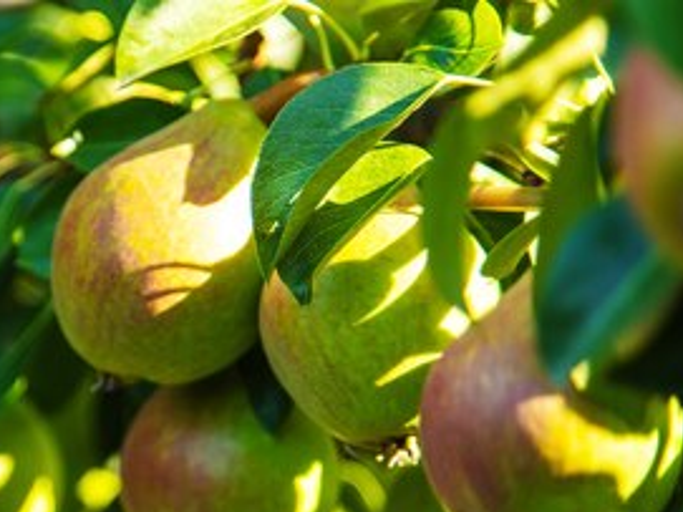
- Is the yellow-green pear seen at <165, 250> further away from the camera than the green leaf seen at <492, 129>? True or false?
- True.
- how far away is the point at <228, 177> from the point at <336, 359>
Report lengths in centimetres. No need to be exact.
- Approximately 7 cm.
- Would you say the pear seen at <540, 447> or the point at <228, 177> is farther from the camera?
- The point at <228, 177>.
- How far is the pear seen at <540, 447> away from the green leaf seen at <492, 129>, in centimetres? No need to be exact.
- Approximately 16 cm.
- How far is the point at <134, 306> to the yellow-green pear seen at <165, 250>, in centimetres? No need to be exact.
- Approximately 2 cm.
